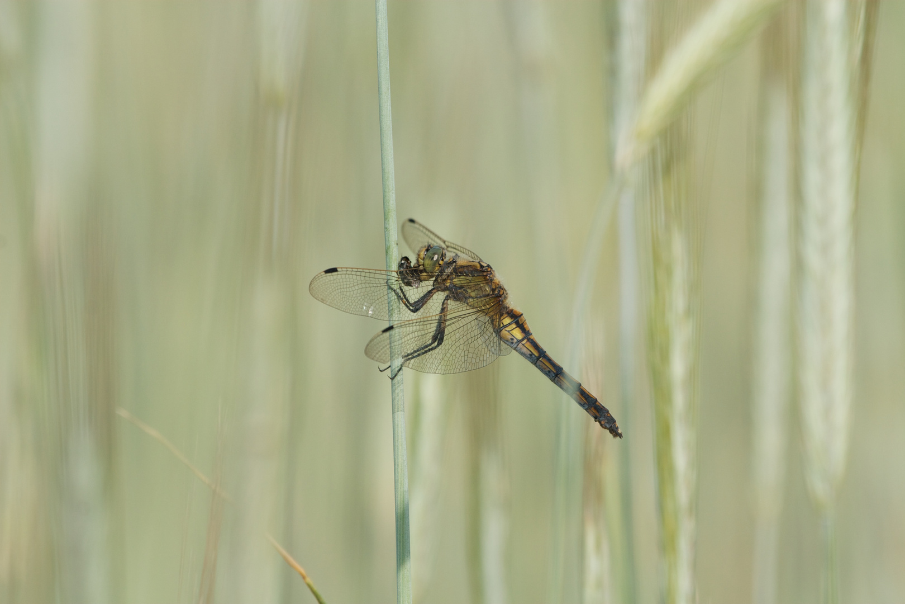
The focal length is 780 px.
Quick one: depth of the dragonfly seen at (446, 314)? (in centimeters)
It's roughly 13.8 cm from the lens.
